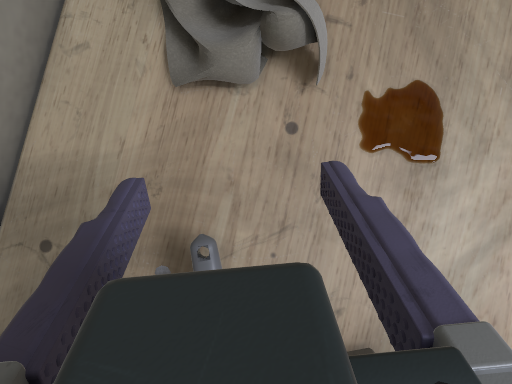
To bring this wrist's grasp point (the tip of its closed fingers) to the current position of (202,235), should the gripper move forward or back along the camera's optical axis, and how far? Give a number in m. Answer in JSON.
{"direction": "forward", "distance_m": 0.099}

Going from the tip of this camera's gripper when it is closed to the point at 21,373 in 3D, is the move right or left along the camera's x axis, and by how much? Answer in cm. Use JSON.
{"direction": "left", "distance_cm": 3.8}

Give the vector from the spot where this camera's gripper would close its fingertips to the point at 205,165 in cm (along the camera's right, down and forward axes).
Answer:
(-3.6, -2.1, 15.8)

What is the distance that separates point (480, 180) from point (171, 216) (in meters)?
0.28

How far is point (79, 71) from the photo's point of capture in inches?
13.12

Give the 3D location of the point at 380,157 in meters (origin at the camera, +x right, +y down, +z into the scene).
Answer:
(0.114, -0.032, 0.327)

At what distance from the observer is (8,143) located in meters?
0.32

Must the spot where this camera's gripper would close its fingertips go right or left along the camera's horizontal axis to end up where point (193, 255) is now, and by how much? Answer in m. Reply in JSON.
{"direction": "left", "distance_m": 0.036}

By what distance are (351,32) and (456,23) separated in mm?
99

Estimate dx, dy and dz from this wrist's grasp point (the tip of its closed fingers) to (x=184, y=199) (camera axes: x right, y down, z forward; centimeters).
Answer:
(-5.5, 1.0, 15.6)

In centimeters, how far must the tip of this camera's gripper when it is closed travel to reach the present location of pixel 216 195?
15.9

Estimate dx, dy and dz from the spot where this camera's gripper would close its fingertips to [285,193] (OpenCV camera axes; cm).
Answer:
(3.7, 0.4, 15.6)

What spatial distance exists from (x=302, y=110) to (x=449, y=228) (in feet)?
0.56

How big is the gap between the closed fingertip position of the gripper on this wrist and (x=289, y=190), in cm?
16.2

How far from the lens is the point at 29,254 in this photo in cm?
32.2

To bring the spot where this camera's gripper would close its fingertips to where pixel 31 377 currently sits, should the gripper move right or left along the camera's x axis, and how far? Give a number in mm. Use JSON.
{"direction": "left", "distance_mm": 37}

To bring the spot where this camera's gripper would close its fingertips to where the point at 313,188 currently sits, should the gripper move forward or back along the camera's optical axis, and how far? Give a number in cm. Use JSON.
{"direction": "forward", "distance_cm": 15.7}

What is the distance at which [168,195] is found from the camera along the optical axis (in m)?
0.33

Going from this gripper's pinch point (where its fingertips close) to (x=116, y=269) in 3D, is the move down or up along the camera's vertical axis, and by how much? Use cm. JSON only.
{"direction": "down", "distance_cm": 2.9}

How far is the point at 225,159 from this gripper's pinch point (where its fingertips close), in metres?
0.16
